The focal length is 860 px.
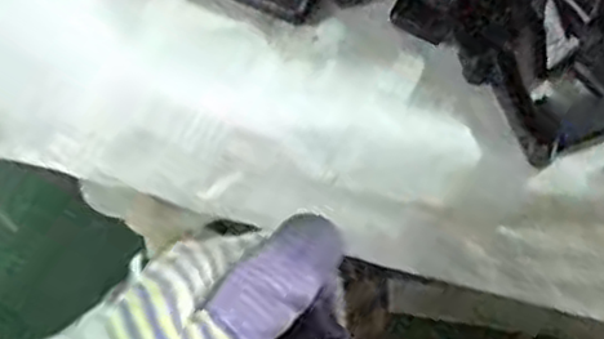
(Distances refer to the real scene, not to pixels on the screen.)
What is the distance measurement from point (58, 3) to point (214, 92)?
0.100 m

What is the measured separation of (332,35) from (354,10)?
0.057 feet

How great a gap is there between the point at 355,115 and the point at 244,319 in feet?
0.553

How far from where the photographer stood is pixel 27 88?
1.570ft

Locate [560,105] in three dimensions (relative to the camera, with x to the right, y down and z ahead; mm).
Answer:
(131, -33, 420)

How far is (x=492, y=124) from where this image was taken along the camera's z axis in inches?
16.64

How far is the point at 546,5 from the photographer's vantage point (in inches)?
16.33

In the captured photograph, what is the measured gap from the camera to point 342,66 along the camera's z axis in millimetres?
446

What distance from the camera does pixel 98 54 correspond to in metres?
0.471

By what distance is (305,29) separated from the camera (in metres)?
0.456

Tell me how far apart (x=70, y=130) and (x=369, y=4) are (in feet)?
0.548

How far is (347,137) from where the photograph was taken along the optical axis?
434 millimetres

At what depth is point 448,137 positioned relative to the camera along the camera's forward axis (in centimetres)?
42.6

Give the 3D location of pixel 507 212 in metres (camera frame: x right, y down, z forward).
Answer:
(0.102, 0.021, 0.416)

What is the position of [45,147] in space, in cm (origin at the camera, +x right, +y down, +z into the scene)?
(-12.9, -1.2, 47.1)

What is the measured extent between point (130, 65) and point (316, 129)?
105mm

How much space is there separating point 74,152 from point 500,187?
219 mm

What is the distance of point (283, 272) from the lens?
0.985 feet
